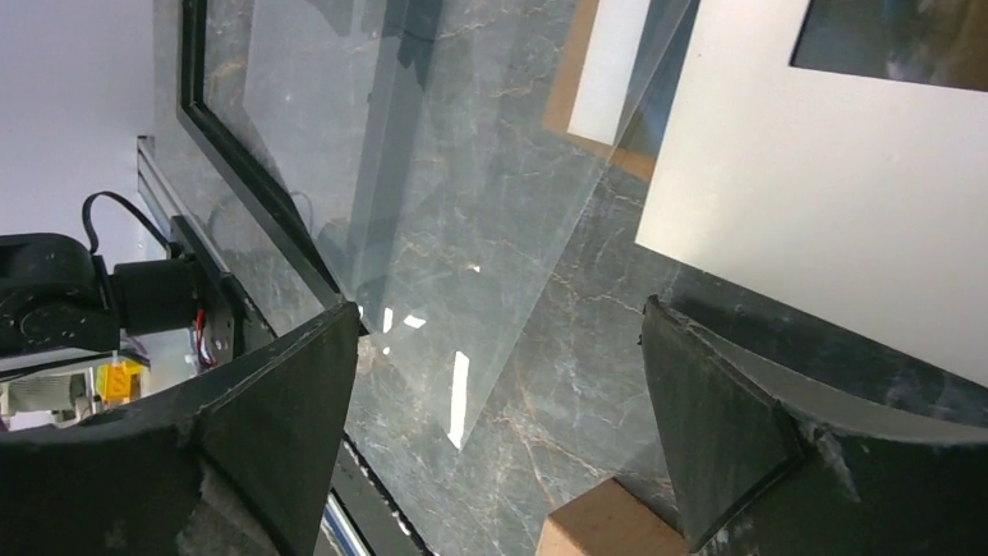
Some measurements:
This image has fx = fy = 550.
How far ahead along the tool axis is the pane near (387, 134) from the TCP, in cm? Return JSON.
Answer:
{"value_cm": 11.6}
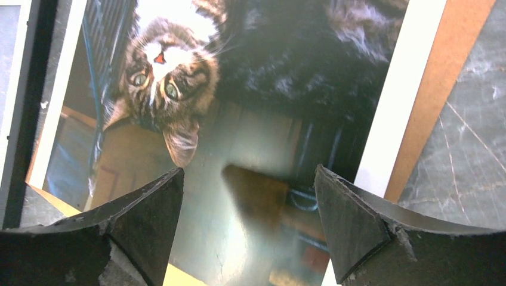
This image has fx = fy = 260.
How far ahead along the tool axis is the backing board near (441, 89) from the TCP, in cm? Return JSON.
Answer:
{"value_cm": 2.4}
